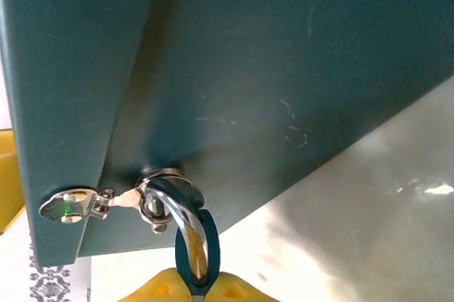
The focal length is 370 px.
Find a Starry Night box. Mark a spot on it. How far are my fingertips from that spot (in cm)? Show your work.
Where the fingertips would meet: pixel (200, 294), depth ≈ 9.3 cm
Starry Night box: pixel (273, 52), depth ≈ 5.6 cm
Forward = object depth - fingertip depth = 5.6 - 9.3 = -3.7 cm
Right of the fingertips ≈ 1.1 cm
Down from the fingertips ≈ -5.1 cm
Distance = √(forward² + right² + down²) = √((-3.7)² + 1.1² + (-5.1)²) = 6.4 cm
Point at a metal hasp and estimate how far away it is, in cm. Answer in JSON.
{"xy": [72, 204], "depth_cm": 8.7}
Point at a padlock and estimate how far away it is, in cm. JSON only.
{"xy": [199, 256], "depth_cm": 8.7}
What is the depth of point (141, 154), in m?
0.080
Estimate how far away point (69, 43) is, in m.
0.047
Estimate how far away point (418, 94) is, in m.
0.073
